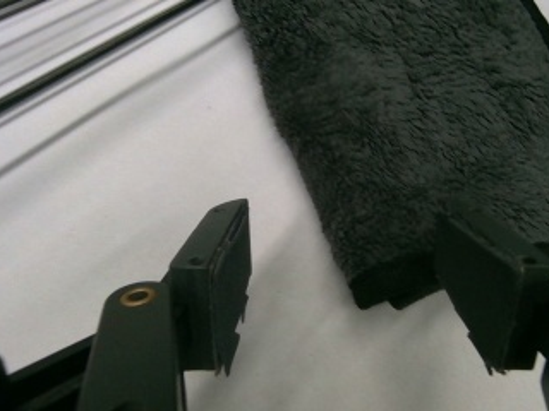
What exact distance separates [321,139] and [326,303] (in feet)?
0.192

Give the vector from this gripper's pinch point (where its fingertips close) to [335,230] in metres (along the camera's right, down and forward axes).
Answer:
(0.001, 0.001, 0.008)

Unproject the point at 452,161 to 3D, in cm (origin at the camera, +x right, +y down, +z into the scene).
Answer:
(6.5, -1.6, 13.2)

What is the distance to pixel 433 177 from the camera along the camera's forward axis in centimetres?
12.6

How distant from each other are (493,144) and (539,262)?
0.091 meters

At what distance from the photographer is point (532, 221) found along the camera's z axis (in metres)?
0.123

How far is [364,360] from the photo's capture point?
120mm

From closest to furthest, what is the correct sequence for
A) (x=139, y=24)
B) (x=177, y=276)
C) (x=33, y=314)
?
1. (x=177, y=276)
2. (x=33, y=314)
3. (x=139, y=24)

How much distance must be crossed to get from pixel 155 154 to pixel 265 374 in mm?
92

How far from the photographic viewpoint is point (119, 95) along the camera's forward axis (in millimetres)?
164

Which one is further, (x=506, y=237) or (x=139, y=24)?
(x=139, y=24)

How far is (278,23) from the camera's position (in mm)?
169

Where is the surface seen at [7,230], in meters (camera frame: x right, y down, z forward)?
(-0.092, 0.009, 0.135)

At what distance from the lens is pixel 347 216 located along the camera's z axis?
0.118 m

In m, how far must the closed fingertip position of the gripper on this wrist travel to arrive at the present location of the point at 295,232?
0.029

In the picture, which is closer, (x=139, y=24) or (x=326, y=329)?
(x=326, y=329)

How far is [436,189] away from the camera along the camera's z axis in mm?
123

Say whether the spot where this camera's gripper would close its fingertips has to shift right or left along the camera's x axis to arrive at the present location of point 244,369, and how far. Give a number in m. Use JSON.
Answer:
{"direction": "left", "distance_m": 0.028}

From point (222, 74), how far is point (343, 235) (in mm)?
100

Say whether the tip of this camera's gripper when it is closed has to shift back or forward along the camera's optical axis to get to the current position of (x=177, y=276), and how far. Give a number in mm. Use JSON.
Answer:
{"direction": "back", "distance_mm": 43}

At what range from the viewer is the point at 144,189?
144mm

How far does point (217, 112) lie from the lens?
0.162m

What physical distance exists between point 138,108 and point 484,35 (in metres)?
0.161

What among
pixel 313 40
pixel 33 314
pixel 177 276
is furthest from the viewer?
pixel 313 40

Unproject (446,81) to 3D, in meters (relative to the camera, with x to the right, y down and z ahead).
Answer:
(0.075, -0.054, 0.155)

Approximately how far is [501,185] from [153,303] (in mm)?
126

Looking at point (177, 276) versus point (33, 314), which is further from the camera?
point (33, 314)
